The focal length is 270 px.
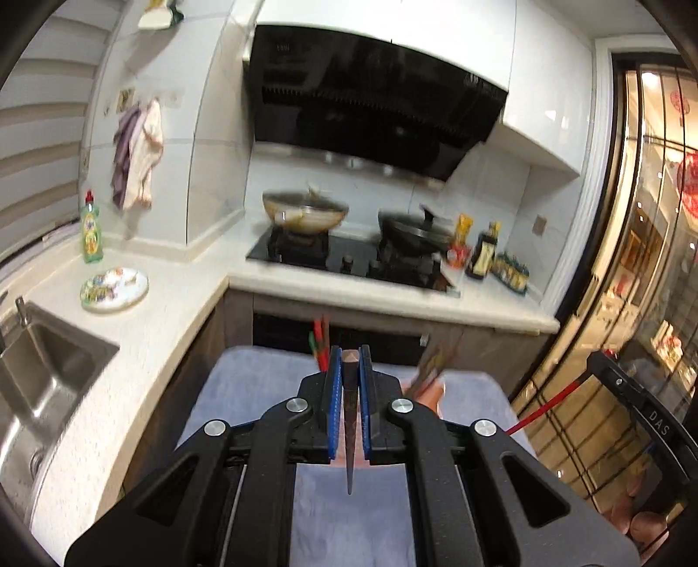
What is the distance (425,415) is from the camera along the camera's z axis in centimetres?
7.5

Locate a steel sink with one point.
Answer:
(39, 375)

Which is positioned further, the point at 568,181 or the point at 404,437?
the point at 568,181

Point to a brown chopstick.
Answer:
[349,436]

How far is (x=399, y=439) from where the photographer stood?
0.229 feet

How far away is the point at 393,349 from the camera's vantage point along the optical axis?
34.98 inches

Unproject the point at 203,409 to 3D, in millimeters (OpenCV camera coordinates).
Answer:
(-263, 226, 390)

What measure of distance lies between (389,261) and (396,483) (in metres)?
0.80

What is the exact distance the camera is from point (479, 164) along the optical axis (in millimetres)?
1164

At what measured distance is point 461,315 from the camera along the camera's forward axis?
83.1 cm

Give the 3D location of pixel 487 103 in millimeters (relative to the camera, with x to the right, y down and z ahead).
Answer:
(483, -629, 689)

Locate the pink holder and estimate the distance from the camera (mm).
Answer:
(430,395), 380 mm

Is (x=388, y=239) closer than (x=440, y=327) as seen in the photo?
No

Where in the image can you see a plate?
(114, 289)

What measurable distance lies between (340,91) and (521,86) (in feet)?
2.24

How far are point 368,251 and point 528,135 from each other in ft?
2.73

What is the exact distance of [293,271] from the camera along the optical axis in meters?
0.80

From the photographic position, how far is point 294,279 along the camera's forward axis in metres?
0.76

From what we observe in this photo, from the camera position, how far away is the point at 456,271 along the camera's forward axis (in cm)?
118.8

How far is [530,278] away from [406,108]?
0.99 meters
